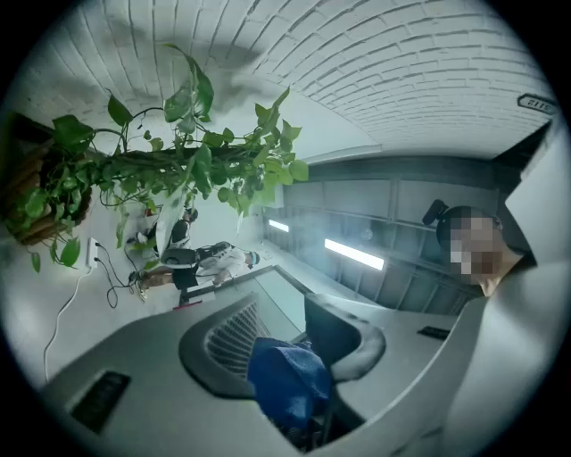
(1) what depth is the spot at pixel <250, 287> at
A rough figure will do.
Solution: I'd say 3.2 meters.
(2) what depth is the spot at pixel <244, 152> at
A rough figure will do.
Solution: I'd say 0.6 meters.
(3) what depth is the spot at pixel <230, 227> at
A rough figure will do.
Solution: I'd say 4.8 meters.
(4) what depth is the spot at pixel <300, 153> at
A rough figure will do.
Solution: I'd say 1.9 meters.
(5) what depth is the spot at pixel <355, 170> at
A rough figure will do.
Solution: I'd say 2.3 meters.
(6) what depth is the spot at pixel <358, 211> at
A rough figure will do.
Solution: I'd say 2.1 meters.
(7) How far is the spot at pixel <355, 170> away from the spot at pixel <230, 227>? A rough figure will do.
Solution: Around 4.4 meters, point to point.
(8) Quick one: depth of the spot at pixel <265, 274>? A rough figure will do.
Solution: 3.7 meters.
